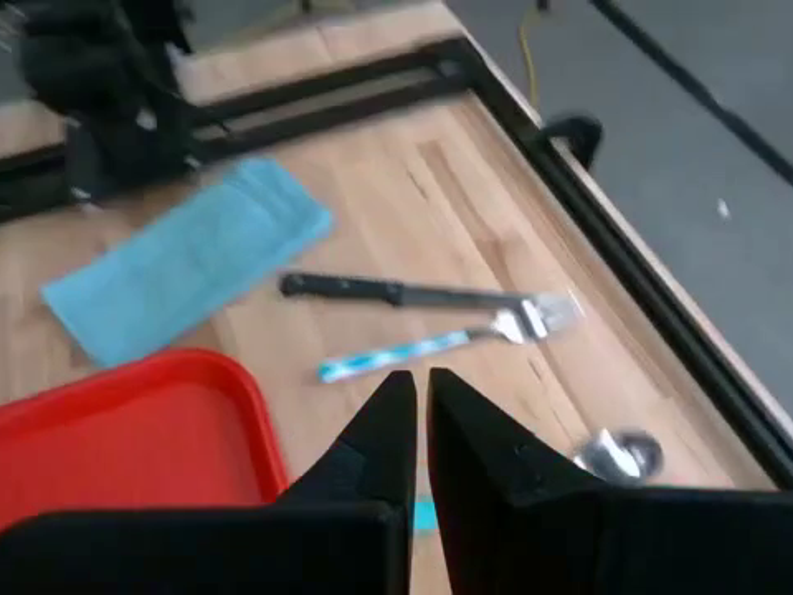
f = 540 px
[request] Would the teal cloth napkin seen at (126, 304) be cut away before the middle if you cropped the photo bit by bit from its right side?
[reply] No
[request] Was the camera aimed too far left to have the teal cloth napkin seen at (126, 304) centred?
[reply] No
